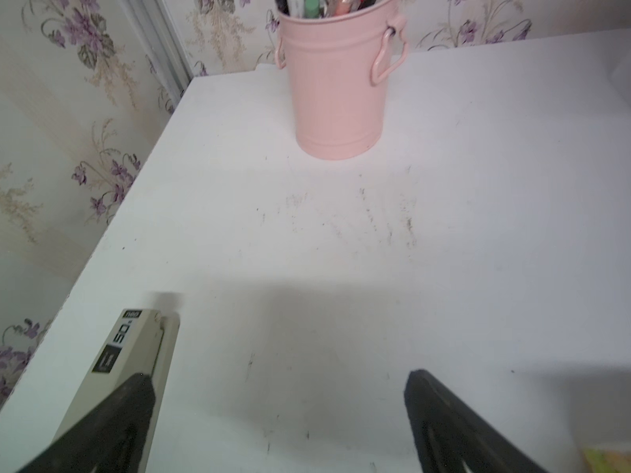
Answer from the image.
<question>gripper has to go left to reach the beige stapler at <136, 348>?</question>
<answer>yes</answer>
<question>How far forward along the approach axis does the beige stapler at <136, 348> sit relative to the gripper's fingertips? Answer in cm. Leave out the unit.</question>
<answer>5.9</answer>
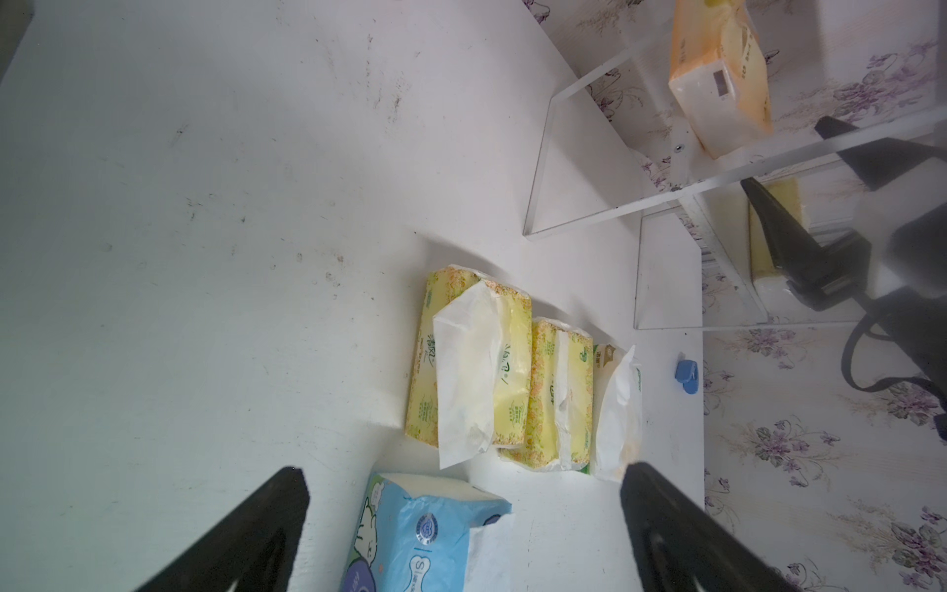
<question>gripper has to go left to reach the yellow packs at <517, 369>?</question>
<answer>no</answer>
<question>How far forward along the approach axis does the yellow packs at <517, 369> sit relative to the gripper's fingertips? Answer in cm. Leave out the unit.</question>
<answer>16.1</answer>
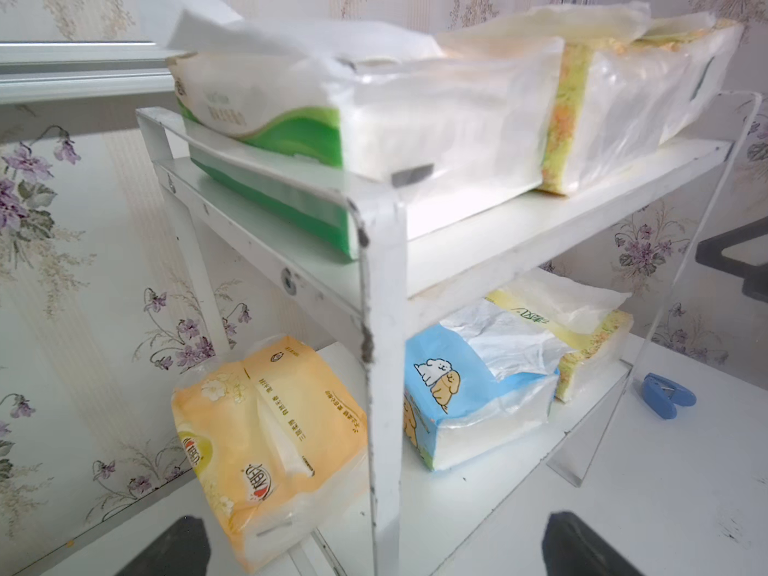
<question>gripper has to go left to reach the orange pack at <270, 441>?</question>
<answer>yes</answer>
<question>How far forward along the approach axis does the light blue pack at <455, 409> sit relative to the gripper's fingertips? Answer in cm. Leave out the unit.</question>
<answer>11.9</answer>
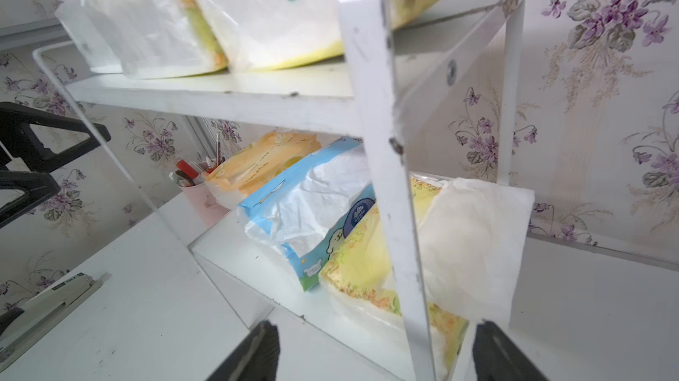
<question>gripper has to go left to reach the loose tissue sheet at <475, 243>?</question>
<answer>no</answer>
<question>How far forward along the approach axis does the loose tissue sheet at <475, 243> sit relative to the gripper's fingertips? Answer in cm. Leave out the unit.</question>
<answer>9.4</answer>
